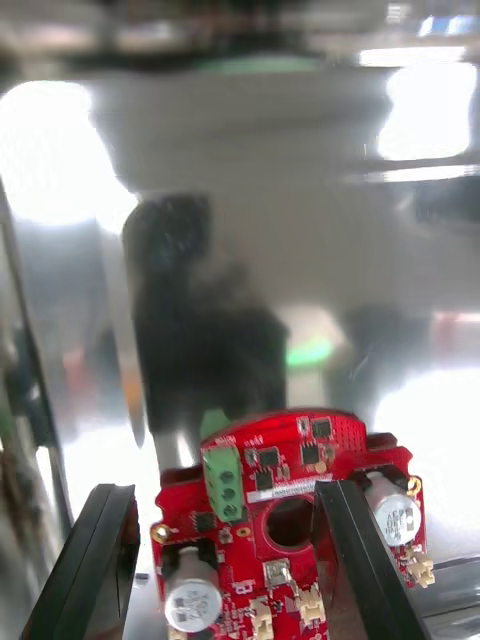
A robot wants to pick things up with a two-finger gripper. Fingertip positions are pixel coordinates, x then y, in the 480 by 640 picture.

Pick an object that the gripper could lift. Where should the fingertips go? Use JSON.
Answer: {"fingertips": [[171, 486], [275, 477]]}

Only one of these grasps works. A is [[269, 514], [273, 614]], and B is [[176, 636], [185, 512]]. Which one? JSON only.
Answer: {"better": "B", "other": "misses"}

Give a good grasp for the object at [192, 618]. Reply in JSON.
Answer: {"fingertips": [[123, 579], [254, 566]]}

